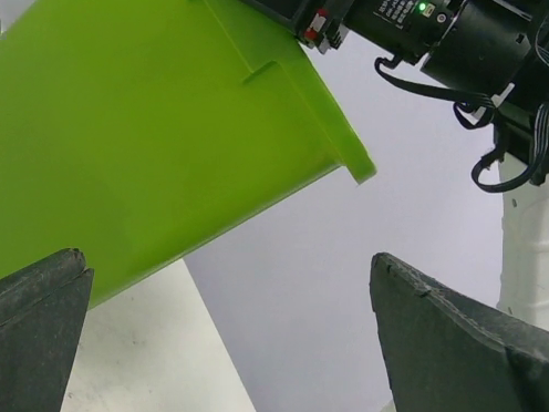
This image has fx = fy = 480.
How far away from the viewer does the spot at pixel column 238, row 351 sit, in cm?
91.3 centimetres from the camera.
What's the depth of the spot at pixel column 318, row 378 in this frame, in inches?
Its depth is about 34.1 inches.
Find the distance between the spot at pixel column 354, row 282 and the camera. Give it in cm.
Close to 87.6 centimetres.
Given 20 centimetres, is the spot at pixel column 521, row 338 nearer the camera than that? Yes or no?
yes
